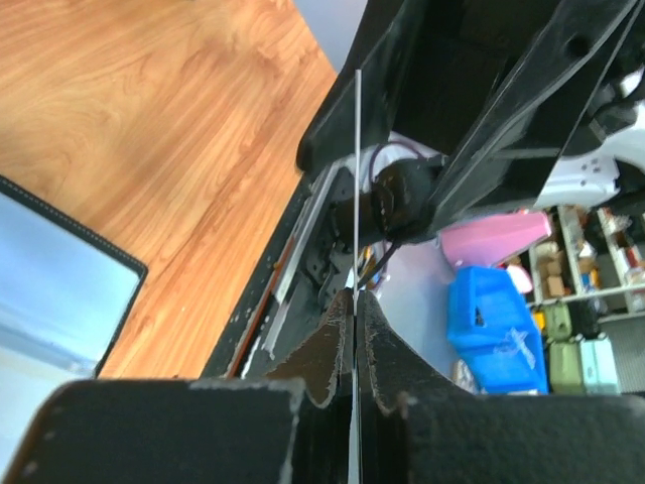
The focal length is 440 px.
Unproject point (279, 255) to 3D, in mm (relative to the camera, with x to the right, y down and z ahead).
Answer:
(-42, 14, 448)

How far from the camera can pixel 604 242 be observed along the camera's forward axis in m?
4.404

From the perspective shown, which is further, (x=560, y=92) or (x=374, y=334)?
(x=560, y=92)

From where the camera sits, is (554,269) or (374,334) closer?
(374,334)

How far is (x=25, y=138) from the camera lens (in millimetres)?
278

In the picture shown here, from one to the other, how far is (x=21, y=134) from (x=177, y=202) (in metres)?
0.110

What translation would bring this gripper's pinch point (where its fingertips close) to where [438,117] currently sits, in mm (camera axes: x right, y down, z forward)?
(42, -76, 49)

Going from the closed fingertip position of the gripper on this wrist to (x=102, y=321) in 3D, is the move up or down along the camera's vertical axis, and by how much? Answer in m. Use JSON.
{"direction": "down", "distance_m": 0.029}

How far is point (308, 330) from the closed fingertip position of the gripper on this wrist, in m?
0.308

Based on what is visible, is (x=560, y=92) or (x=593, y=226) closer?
(x=560, y=92)

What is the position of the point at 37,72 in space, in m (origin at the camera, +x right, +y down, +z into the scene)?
(-0.183, -0.109, 0.296)

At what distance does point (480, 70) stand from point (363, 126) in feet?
0.187

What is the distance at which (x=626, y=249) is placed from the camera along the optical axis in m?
4.209

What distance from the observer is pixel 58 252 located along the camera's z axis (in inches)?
10.50

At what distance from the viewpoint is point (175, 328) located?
1.068ft

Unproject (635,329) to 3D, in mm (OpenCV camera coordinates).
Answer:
(3011, 840, 3914)

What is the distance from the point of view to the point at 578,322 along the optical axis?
396.8cm

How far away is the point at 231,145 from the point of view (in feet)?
1.413

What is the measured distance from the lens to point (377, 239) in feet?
1.650

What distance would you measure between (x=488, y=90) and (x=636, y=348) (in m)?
4.754

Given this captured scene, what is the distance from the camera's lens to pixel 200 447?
31mm

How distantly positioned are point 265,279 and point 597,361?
4155 millimetres

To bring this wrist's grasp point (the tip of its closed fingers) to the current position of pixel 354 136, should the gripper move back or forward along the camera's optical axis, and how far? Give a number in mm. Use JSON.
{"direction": "forward", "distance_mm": 22}

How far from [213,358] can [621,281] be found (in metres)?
4.805

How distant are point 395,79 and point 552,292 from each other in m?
4.777

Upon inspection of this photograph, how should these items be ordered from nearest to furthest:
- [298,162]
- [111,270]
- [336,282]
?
1. [298,162]
2. [111,270]
3. [336,282]

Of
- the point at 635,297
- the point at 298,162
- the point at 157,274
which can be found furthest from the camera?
the point at 635,297
